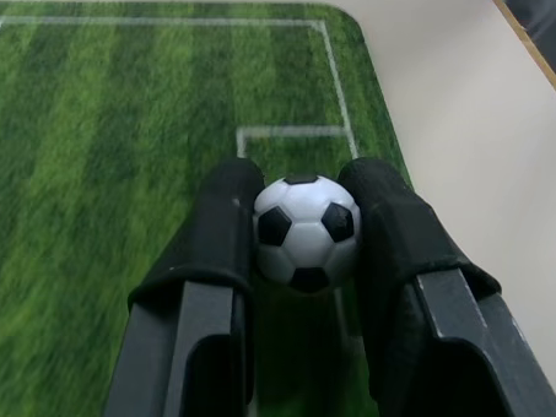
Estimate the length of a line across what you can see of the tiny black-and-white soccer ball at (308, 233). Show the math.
True size: about 1.9 cm
Endpoints: (305, 180), (312, 293)
Size in the image = sqrt((312 - 305)^2 + (293 - 180)^2) = 113 px
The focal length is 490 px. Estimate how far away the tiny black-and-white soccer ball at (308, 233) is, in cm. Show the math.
Distance = focal length * true size / size in the image = 490 * 1.9 / 113 = 8.2 cm
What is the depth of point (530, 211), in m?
0.129
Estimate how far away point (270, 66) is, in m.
0.151
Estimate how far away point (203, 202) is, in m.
0.080
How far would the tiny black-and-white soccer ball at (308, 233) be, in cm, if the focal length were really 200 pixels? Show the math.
Distance = focal length * true size / size in the image = 200 * 1.9 / 113 = 3.4 cm
